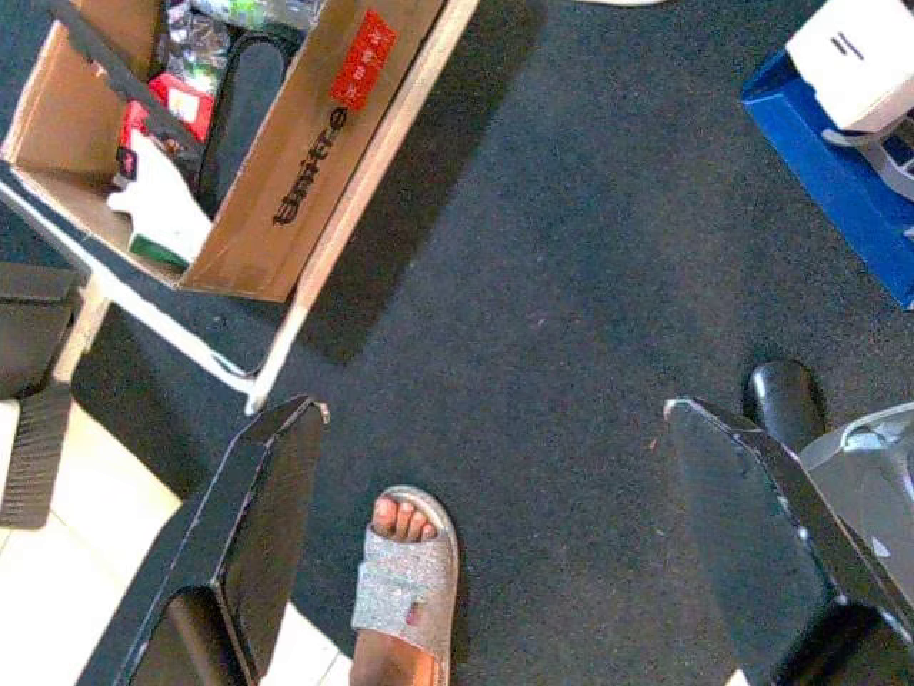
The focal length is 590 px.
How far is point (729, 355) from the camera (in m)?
0.59
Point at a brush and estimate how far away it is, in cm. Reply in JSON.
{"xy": [33, 422], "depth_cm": 87.3}
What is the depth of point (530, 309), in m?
0.66
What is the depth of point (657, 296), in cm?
61.5
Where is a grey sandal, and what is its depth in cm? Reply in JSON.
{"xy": [407, 579], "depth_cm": 64.5}
